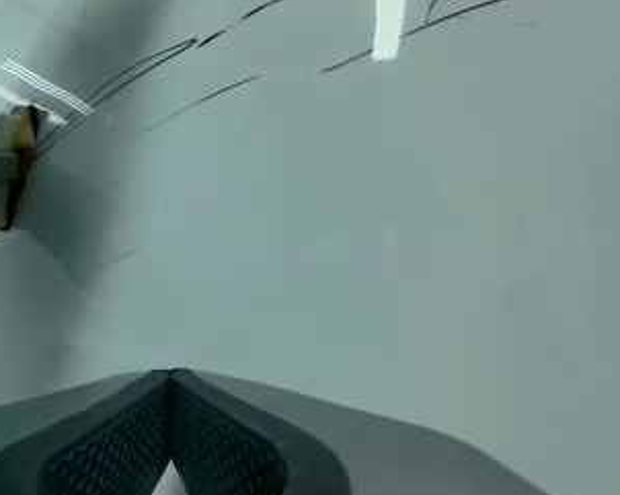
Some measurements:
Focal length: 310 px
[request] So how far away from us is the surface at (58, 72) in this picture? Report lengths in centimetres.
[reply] 18.7
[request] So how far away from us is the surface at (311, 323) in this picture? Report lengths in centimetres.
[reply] 14.7
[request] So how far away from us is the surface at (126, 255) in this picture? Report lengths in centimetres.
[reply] 16.6
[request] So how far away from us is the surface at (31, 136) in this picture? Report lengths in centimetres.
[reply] 18.5
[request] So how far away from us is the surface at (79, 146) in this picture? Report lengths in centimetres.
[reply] 17.7
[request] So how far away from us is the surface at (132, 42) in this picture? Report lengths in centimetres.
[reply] 17.1
